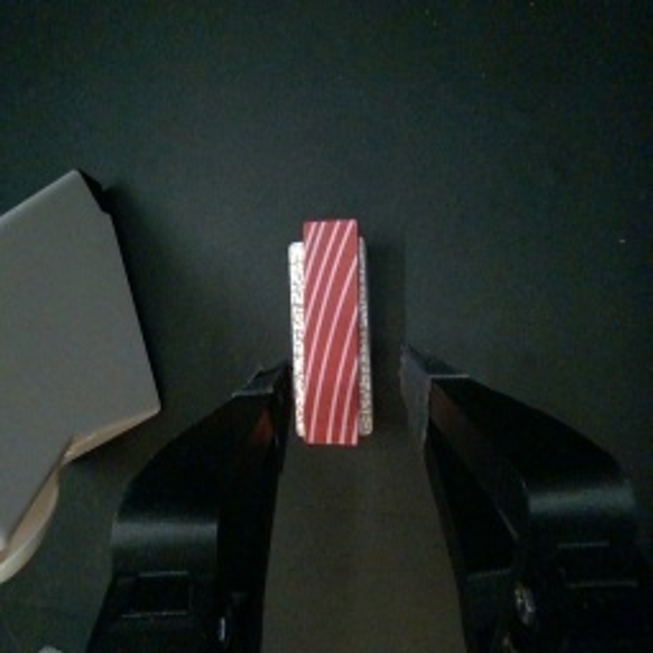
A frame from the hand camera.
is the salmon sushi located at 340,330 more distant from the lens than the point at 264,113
No
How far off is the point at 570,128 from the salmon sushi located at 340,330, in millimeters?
approx 133 mm
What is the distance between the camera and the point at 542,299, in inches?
It's about 7.5 in away.
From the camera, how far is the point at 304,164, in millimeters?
Maybe 212 mm.
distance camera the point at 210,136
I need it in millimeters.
Estimated at 222 mm.
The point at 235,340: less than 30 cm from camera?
Yes
